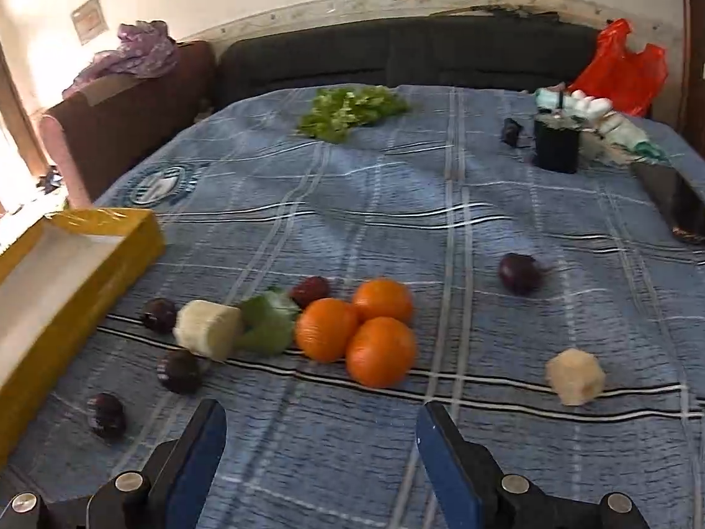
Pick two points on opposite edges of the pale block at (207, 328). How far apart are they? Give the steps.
Physical size ≈ 3.3 cm
Opposite edges: (201, 355), (214, 303)
Size in the image = √((214 - 201)² + (355 - 303)²) = 54 px
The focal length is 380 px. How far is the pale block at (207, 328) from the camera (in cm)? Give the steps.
Depth = focal length × physical size / size in the image = 380 × 3.3 / 54 = 23.2 cm
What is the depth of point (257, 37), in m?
1.43
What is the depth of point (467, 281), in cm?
24.7
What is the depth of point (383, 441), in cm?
18.0
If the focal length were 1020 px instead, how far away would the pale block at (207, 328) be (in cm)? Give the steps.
Depth = focal length × physical size / size in the image = 1020 × 3.3 / 54 = 62.3 cm
